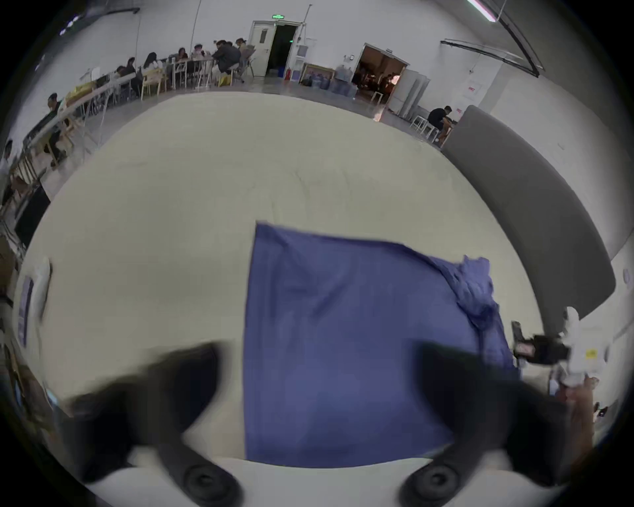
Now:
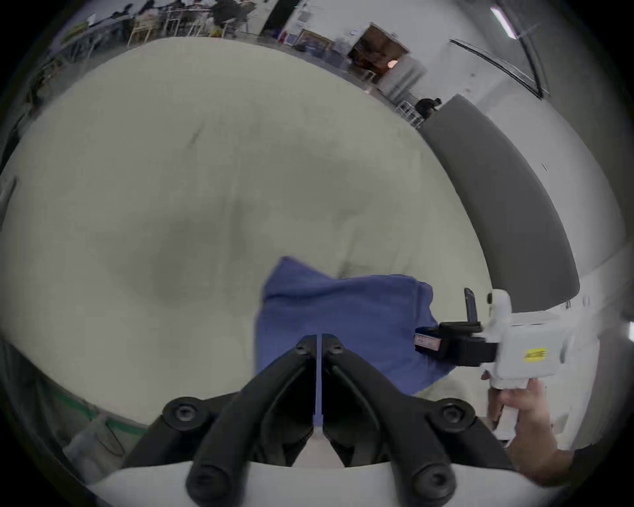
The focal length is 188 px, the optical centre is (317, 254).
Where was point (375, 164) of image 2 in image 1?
[419, 223]
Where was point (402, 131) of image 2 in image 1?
[430, 162]
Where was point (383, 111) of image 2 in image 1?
[407, 144]
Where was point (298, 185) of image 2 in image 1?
[361, 281]
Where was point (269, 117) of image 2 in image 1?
[314, 199]
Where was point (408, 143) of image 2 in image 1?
[439, 176]
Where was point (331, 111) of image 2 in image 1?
[365, 169]
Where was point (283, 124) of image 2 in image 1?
[330, 206]
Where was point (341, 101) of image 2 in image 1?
[370, 149]
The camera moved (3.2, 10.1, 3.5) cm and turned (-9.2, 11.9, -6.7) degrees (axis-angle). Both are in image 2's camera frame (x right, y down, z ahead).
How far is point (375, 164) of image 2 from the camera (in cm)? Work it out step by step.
In image 1: (419, 223)
Lens distortion: too large to triangulate
Depth: about 42.0 cm
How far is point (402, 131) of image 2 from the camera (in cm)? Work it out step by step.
In image 1: (430, 162)
Lens distortion: too large to triangulate
Depth: about 78.9 cm
